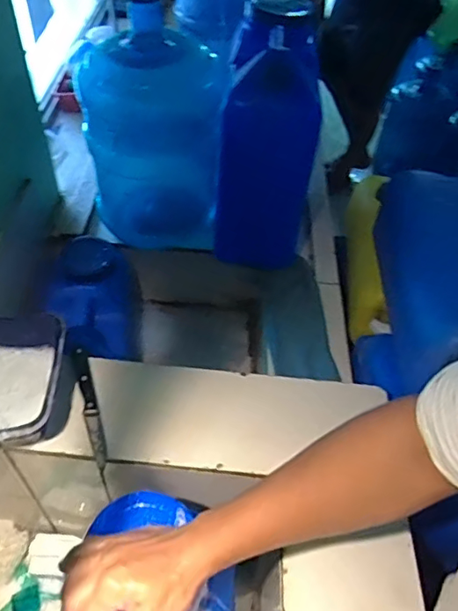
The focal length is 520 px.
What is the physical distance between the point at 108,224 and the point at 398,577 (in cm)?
78.0

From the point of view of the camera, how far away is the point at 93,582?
48.2 cm

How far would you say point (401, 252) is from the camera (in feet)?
2.83

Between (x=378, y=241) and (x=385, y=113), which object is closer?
(x=378, y=241)

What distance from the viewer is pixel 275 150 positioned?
0.92 meters

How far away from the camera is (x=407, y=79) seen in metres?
2.35

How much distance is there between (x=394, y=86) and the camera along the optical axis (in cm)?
232.2

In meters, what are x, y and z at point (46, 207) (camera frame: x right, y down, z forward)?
(-0.374, -0.200, 1.022)

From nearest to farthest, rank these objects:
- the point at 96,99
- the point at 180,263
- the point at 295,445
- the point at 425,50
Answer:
the point at 295,445, the point at 96,99, the point at 180,263, the point at 425,50

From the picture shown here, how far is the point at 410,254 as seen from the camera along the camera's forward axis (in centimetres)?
85.5

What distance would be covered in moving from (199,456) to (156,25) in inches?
26.29

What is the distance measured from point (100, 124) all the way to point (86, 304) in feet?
1.04

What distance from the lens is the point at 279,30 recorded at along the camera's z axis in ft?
2.71

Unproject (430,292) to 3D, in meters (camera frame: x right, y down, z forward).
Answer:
(0.302, -0.022, 0.811)

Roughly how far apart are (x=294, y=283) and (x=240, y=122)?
0.36 m

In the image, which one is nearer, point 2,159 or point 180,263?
point 2,159

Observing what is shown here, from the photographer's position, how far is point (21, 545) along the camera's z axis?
87.3 centimetres

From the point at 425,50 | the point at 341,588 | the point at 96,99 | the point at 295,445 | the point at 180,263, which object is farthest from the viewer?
the point at 425,50

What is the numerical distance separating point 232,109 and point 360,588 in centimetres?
65.8

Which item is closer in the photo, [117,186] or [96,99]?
[96,99]

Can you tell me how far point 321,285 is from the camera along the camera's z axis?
1.07 m

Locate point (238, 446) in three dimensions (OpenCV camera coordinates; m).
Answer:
(0.010, 0.172, 0.666)

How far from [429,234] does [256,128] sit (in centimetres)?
33.1
